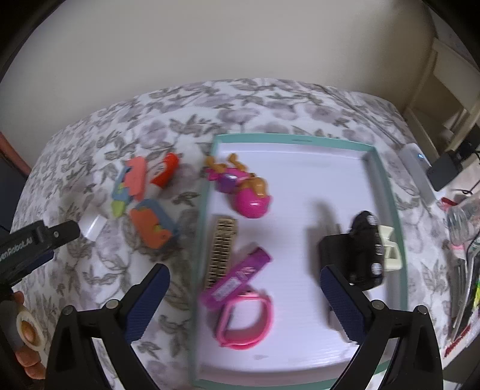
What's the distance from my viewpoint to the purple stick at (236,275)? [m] 0.164
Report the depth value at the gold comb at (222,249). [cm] 18.0
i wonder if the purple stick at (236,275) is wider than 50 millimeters Nope
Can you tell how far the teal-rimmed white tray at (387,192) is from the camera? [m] 0.188
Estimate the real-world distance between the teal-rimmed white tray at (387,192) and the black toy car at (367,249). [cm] 11.7
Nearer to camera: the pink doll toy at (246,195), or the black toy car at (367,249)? black toy car
